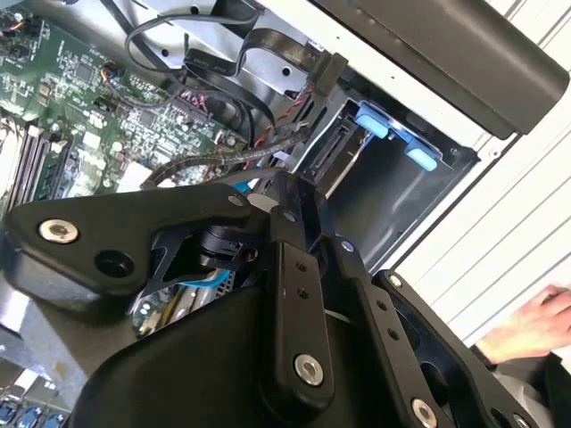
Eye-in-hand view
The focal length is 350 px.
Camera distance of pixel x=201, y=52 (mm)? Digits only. 170
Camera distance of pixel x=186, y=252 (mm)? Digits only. 108
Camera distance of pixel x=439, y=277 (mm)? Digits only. 398
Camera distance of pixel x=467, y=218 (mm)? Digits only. 361
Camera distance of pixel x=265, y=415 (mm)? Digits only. 63
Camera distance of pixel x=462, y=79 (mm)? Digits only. 146
